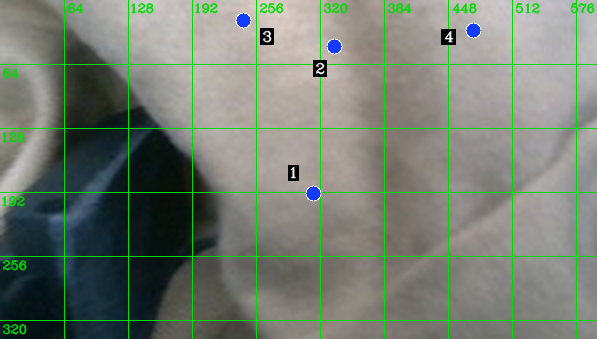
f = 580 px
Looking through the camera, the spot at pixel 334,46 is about 5.6 cm away.
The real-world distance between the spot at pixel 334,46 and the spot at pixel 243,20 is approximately 0.9 cm.
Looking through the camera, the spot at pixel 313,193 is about 5.6 cm away.
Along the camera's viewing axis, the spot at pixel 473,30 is 5.3 cm out.
